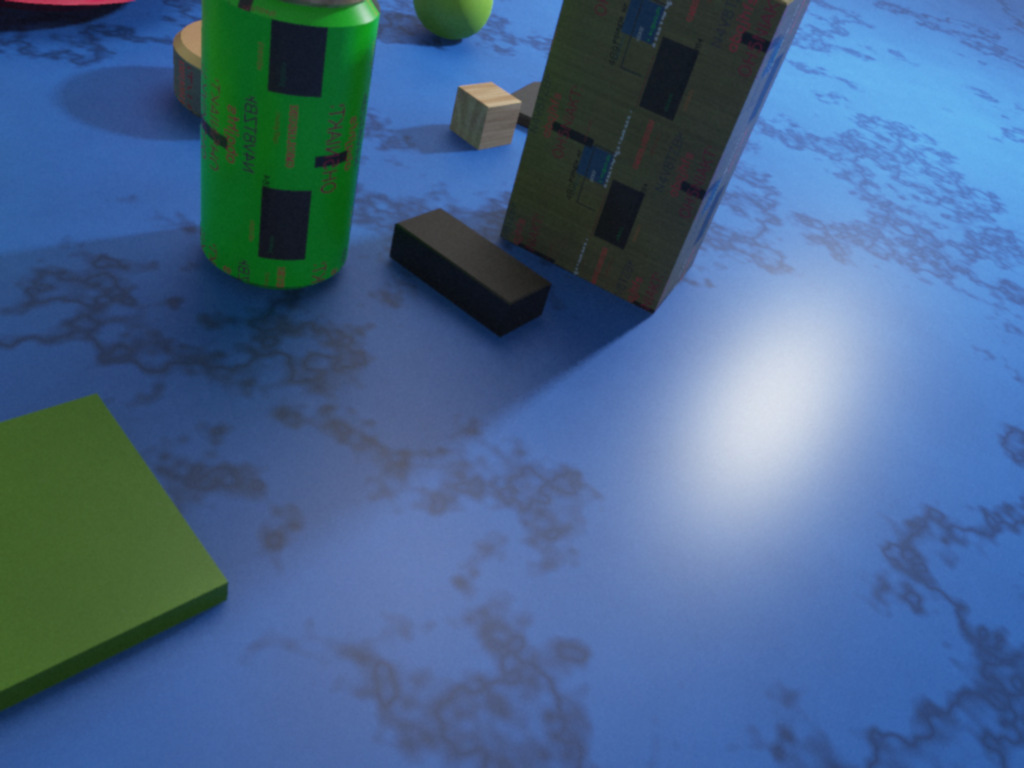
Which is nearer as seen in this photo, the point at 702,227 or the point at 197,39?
the point at 702,227

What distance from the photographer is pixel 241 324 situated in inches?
14.11

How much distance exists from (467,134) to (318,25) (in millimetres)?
238

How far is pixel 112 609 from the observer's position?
0.790 feet

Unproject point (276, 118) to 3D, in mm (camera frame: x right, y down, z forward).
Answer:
(-89, -101, 323)

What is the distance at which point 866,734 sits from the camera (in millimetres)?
281

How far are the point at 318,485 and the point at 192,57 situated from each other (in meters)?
0.283

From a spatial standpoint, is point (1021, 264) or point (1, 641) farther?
point (1021, 264)

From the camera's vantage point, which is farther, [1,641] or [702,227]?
[702,227]

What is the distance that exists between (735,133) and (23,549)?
32.3 centimetres

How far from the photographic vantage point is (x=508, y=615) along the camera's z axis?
0.282m

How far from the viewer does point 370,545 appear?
290mm

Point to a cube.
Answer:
(484, 115)

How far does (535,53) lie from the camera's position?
69.1 centimetres

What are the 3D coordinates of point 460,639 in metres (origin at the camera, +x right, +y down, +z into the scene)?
(-0.016, 0.081, 0.271)

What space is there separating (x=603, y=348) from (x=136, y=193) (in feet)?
0.778

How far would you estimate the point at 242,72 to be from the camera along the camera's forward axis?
31.3 centimetres

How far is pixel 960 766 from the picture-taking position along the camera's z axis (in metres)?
0.280
